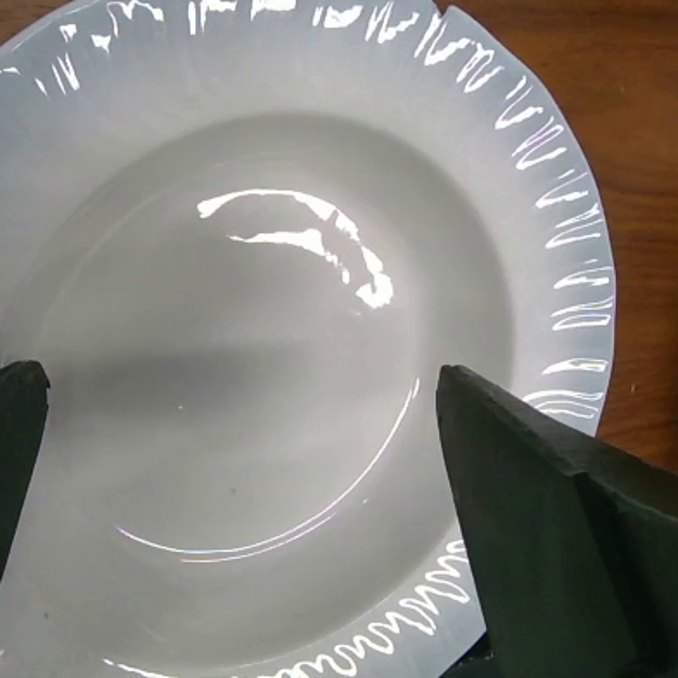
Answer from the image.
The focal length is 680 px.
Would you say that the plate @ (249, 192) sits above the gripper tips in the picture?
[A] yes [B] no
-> A
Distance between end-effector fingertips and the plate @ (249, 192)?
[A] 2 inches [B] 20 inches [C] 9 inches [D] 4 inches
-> A
